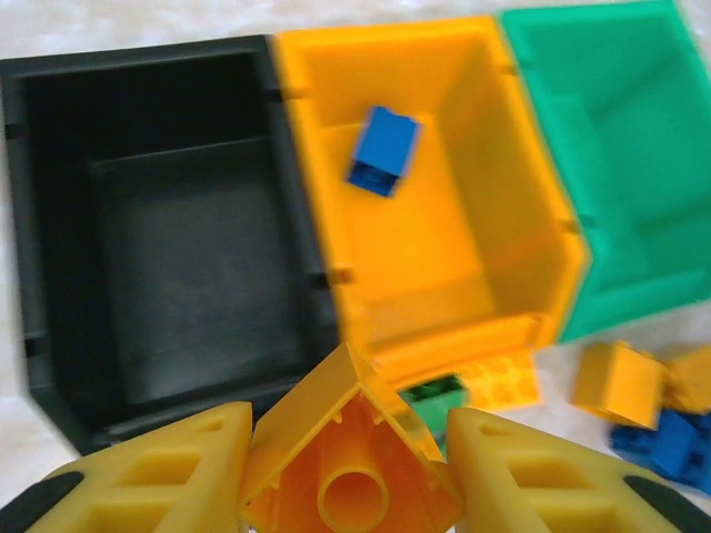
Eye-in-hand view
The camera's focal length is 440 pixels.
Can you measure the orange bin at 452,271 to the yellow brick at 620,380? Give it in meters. 0.11 meters
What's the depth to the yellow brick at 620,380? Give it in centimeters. 25 centimeters
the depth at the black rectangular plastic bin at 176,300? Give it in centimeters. 24 centimeters
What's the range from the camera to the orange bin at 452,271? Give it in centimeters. 28 centimeters
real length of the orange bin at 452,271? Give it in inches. 7 inches
